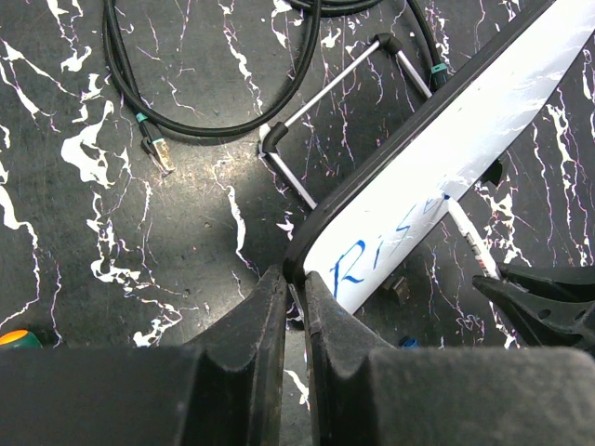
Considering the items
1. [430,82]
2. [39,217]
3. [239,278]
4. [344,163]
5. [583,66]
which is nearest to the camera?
[39,217]

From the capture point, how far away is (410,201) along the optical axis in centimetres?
19.2

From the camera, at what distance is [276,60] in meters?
0.31

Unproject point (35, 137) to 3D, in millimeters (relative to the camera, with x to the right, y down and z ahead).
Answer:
(-169, -55, 258)

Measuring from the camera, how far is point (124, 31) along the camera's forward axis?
27.6 centimetres

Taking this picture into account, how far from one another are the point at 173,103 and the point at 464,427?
0.29 metres

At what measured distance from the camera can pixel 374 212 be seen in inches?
6.06

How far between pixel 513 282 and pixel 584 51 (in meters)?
0.30

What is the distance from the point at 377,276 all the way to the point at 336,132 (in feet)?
0.42

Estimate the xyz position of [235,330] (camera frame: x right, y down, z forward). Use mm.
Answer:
(-13, 23, 86)

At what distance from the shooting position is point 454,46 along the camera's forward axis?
0.37 meters

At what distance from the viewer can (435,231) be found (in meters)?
0.36

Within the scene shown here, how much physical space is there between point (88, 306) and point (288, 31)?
0.25 metres

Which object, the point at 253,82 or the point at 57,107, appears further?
the point at 253,82

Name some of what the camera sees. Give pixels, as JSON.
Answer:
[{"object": "board", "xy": [490, 111]}]

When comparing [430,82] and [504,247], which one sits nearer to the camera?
[430,82]

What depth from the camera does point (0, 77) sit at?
25.2 centimetres

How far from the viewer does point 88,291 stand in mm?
268
